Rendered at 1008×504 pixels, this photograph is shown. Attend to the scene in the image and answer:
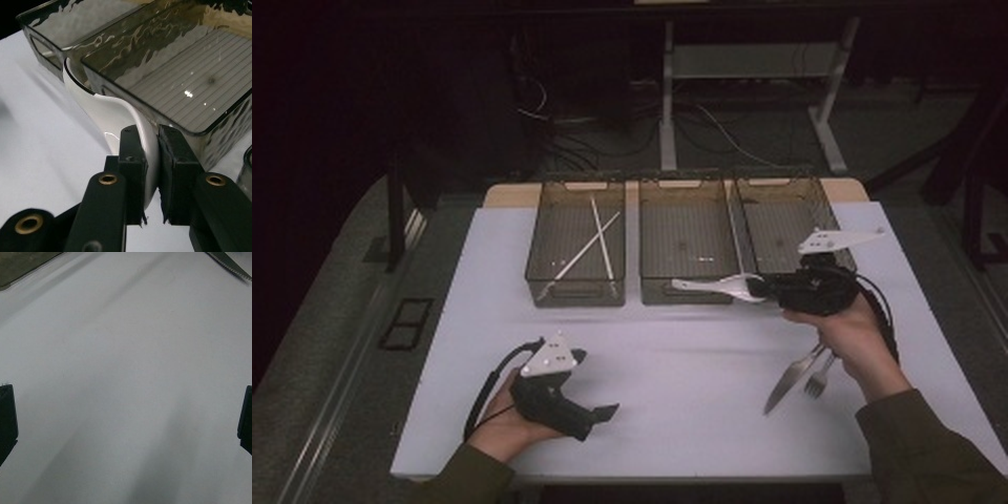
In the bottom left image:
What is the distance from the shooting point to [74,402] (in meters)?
0.141

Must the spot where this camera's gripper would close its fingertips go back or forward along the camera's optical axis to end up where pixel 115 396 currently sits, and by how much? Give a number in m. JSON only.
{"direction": "forward", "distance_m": 0.034}

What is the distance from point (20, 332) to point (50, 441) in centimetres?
9.1

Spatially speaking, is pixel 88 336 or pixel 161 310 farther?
pixel 161 310

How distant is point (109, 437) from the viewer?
13.2 cm

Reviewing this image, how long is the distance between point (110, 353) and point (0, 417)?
0.110 meters

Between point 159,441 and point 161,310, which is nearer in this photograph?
point 159,441

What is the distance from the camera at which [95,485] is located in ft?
0.379

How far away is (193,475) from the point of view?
127 millimetres

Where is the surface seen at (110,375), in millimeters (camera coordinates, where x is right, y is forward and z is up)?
(-11, 157, 2)

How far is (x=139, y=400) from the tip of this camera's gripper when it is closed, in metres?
0.037

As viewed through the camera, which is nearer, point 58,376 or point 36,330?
point 58,376

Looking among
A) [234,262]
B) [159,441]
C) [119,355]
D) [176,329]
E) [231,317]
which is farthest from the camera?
[234,262]

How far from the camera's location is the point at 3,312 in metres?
0.177

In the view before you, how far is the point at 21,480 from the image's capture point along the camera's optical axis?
0.363ft

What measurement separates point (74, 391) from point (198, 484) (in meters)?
0.089

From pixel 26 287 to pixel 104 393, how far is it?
0.427 feet

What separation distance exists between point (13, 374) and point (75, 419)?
5.3 centimetres

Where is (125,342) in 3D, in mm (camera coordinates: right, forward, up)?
(-1, 178, 27)

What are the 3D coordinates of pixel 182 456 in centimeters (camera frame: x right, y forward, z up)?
(3.2, 13.3, -4.5)

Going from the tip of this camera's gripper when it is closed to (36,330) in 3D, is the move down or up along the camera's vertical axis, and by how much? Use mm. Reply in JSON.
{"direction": "up", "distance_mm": 45}

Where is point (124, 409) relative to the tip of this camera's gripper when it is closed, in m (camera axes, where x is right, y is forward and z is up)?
(-0.001, 0.030, -0.012)

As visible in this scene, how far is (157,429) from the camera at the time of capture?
0.139m

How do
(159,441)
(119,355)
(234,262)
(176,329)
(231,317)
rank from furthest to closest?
(234,262), (231,317), (176,329), (119,355), (159,441)

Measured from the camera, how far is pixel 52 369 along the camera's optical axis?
15.3 centimetres

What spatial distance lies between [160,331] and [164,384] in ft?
0.175

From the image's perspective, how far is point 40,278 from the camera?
210 millimetres
